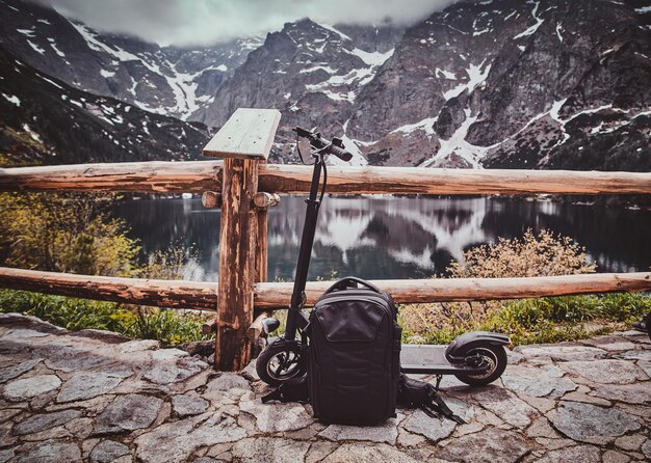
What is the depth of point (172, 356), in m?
2.96
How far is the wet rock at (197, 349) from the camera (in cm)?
313.5
